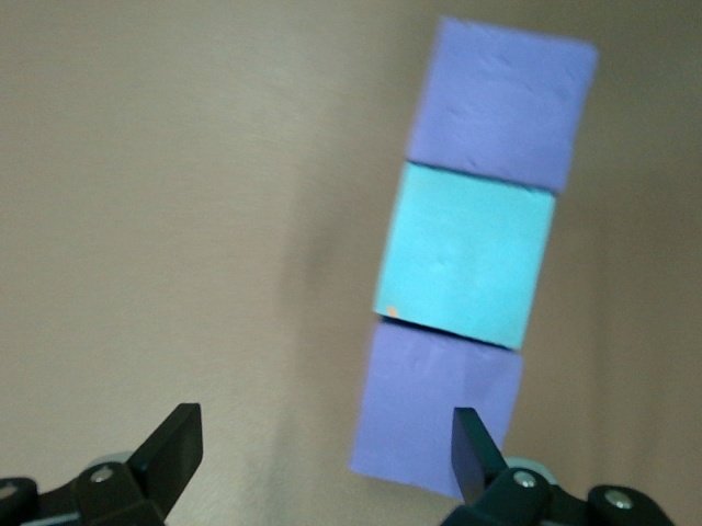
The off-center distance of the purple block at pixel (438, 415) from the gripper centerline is 0.043 m right.
